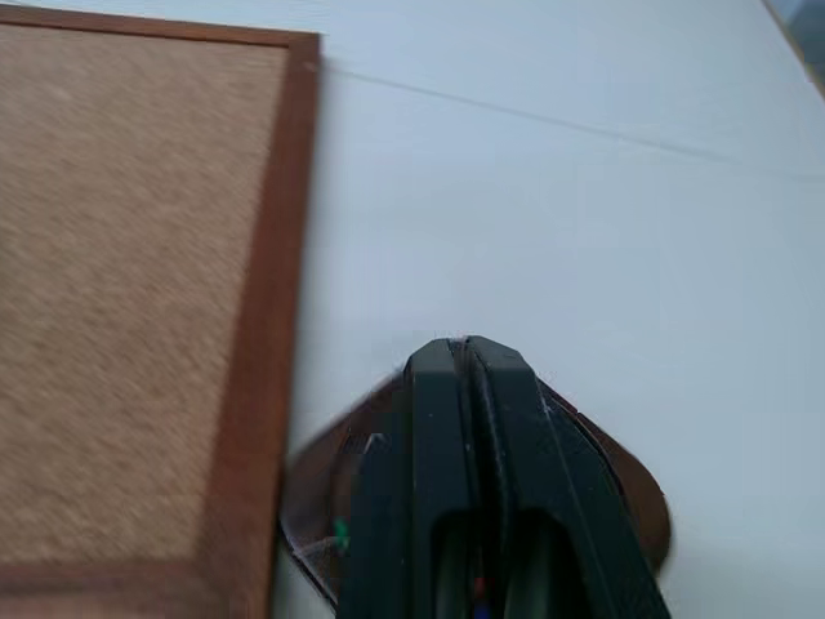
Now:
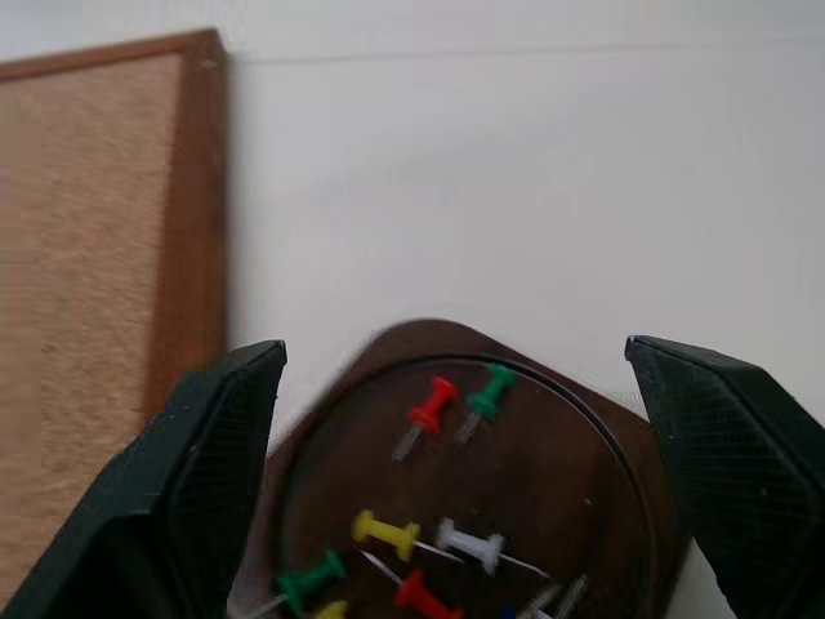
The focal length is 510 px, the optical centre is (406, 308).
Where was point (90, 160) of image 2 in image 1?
[197, 128]
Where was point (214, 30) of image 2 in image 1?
[318, 35]
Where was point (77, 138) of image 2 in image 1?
[187, 105]
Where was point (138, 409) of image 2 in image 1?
[224, 356]
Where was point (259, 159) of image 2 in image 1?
[345, 163]
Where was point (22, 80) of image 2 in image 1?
[141, 39]
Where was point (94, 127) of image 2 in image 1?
[203, 98]
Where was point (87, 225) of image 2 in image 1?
[190, 186]
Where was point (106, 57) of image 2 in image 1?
[219, 36]
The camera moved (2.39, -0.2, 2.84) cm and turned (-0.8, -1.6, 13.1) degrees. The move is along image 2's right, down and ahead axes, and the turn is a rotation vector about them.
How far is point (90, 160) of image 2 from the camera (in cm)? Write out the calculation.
In image 1: (197, 128)
Lens distortion: small
Without the rotation = (197, 128) rotated by (0.8, 1.6, -13.1) degrees = (177, 172)
Disparity in x = 177 − 90 = 87 px
Pixels from centre = 177 − 406 = -229 px
Depth = (focal length × move right − pixels from centre × move ahead) ÷ disparity = (510 × 2.39 − (-229) × 2.84) ÷ 87 = (1218.9 − (-650.36)) ÷ 87 = 1869.26 ÷ 87 = 21.5 cm
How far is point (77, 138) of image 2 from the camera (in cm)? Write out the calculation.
In image 1: (187, 105)
Lens distortion: small
Without the rotation = (187, 105) rotated by (0.8, 1.6, -13.1) degrees = (162, 152)
Disparity in x = 162 − 77 = 85 px
Pixels from centre = 162 − 406 = -244 px
Depth = (focal length × move right − pixels from centre × move ahead) ÷ disparity = (510 × 2.39 − (-244) × 2.84) ÷ 85 = (1218.9 − (-692.96)) ÷ 85 = 1911.86 ÷ 85 = 22.5 cm
